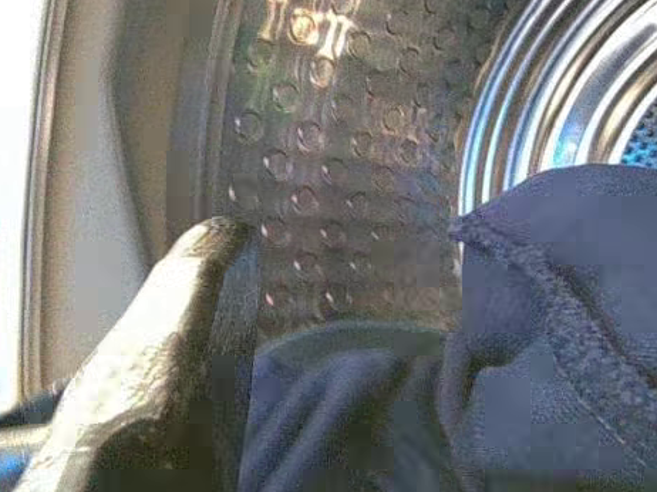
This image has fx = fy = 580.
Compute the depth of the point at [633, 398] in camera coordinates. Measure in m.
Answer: ~0.071 m.
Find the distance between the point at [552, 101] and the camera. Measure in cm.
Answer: ~56.0 cm.
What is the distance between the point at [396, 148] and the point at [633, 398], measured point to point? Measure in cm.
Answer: ~47.8 cm.
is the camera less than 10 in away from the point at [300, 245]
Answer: No.
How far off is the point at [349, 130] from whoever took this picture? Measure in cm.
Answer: ~48.7 cm.
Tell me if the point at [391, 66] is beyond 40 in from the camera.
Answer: No.
